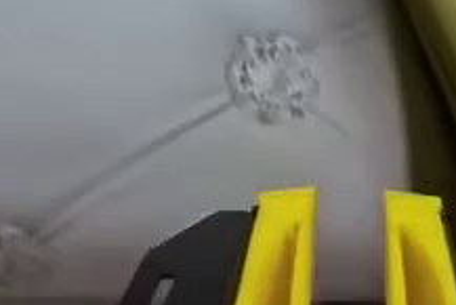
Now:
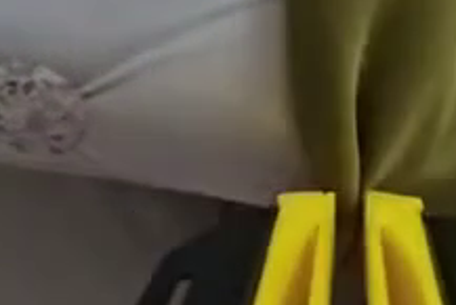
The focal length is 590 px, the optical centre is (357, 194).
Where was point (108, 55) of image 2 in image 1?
[58, 204]
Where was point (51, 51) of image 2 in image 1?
[14, 210]
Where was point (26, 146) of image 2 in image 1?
[8, 285]
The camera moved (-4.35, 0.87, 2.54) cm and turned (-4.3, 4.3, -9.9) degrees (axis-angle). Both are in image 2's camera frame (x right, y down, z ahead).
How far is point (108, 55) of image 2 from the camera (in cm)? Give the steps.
In image 1: (58, 204)
Lens distortion: too large to triangulate
Depth ~ 14.1 cm
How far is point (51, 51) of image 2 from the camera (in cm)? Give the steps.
In image 1: (14, 210)
Lens distortion: too large to triangulate
Depth ~ 13.6 cm
